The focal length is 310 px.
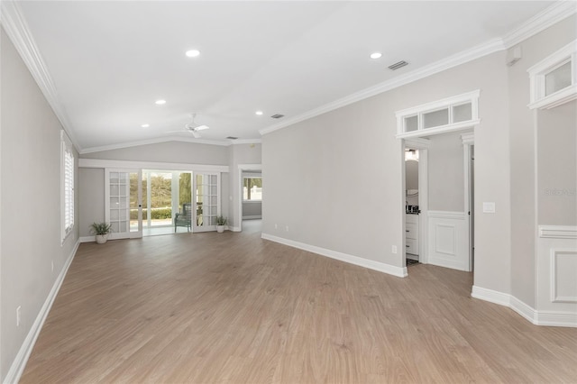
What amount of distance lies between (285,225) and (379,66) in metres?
4.44

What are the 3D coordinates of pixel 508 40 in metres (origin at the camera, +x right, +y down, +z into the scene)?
(2.46, -1.69, 3.47)

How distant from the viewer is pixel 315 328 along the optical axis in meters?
3.03

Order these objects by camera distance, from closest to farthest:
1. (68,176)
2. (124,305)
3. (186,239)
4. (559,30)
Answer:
1. (559,30)
2. (124,305)
3. (68,176)
4. (186,239)

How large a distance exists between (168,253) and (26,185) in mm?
4311

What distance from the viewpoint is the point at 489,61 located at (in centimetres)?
374

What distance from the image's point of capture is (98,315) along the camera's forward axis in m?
3.37

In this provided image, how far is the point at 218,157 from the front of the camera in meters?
10.4

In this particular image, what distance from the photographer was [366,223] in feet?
17.6

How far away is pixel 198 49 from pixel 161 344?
2870mm

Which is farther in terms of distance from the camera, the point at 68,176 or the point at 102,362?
the point at 68,176

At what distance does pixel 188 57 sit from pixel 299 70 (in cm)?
158

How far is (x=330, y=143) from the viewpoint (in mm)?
6168

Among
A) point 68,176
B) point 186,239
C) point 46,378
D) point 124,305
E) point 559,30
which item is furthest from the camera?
point 186,239

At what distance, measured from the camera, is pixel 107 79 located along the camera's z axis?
3699mm

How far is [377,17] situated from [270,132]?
5251 mm

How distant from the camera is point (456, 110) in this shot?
4105 mm

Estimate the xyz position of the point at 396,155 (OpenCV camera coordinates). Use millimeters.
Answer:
(1669, -566, 4824)

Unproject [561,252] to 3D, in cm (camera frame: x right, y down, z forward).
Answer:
(271, 61, 310)

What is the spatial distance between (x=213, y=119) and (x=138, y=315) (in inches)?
189

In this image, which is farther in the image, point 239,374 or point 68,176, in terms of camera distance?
point 68,176

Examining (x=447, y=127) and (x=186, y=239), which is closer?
(x=447, y=127)

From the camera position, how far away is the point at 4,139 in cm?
207
